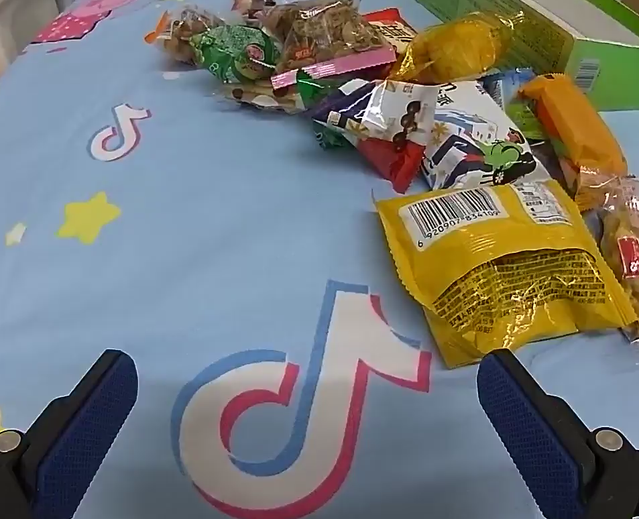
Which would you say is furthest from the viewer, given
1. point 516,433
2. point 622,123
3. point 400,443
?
point 622,123

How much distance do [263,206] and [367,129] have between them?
0.218 ft

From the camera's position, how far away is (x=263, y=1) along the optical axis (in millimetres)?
299

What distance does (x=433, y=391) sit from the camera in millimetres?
159

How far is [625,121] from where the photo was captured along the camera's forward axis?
0.276 m

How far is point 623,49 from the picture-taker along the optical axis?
0.734 ft

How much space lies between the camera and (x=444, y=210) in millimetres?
173

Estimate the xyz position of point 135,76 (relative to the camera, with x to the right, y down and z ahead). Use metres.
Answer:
(-0.151, -0.150, 0.292)

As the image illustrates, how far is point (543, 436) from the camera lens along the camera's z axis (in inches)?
2.93

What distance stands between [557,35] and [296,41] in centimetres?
18.5

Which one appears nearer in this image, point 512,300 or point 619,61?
point 512,300

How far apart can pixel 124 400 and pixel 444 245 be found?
5.07 inches

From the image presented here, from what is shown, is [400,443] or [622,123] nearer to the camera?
[400,443]

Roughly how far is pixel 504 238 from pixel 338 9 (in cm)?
17.3

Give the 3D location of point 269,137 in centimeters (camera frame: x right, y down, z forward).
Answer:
(-3.1, -7.5, 24.3)

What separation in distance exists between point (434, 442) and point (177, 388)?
0.345 ft

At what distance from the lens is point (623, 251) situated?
0.549 ft

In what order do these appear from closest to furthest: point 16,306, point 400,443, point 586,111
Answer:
point 400,443 < point 16,306 < point 586,111

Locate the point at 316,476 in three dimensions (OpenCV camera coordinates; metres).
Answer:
(-0.001, 0.082, 0.140)

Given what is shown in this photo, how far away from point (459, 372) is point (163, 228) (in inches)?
6.27

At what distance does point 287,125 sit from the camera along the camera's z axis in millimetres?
250

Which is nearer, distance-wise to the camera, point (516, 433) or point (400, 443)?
point (516, 433)

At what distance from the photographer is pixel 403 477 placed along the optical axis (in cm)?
14.0
